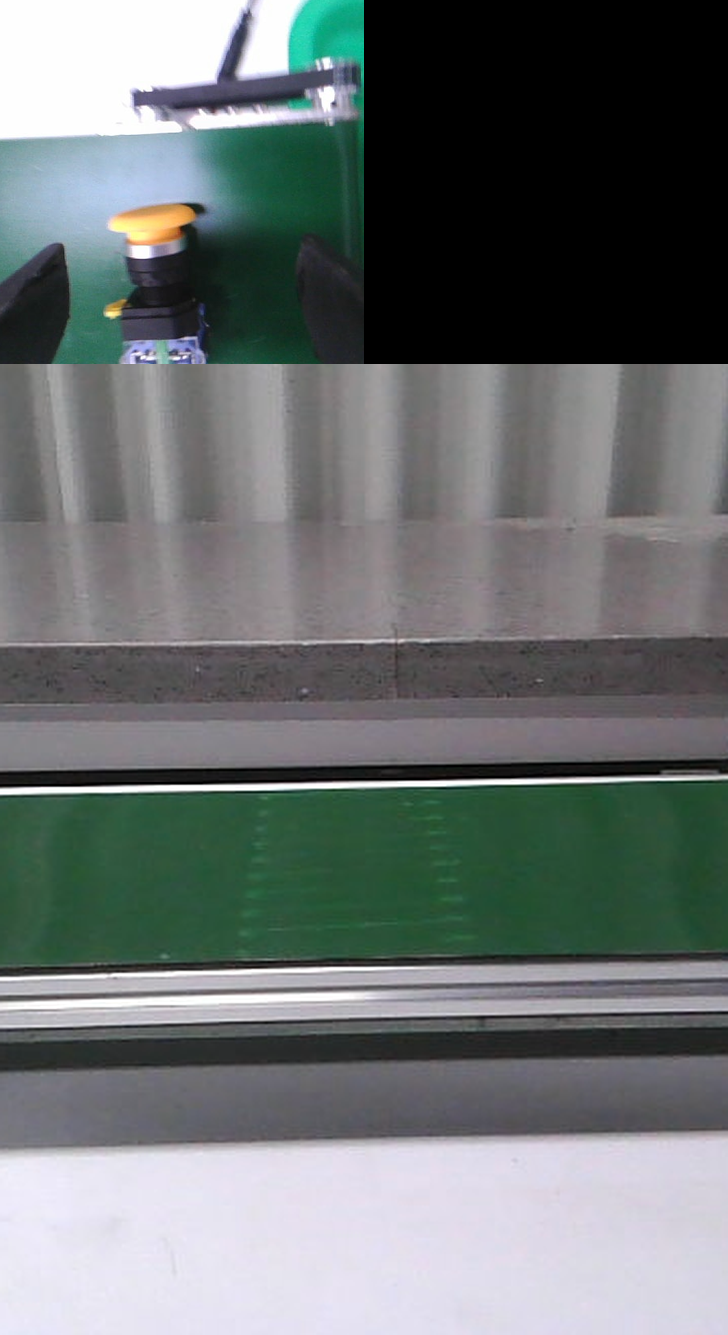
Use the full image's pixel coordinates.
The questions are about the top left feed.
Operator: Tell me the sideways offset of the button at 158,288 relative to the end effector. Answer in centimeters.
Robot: That's 1.2 cm to the left.
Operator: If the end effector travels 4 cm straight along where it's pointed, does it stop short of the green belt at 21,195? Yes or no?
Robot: yes
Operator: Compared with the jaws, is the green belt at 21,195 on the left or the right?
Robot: Hmm, left.
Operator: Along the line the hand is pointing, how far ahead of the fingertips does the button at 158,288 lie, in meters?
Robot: Something like 0.042 m.
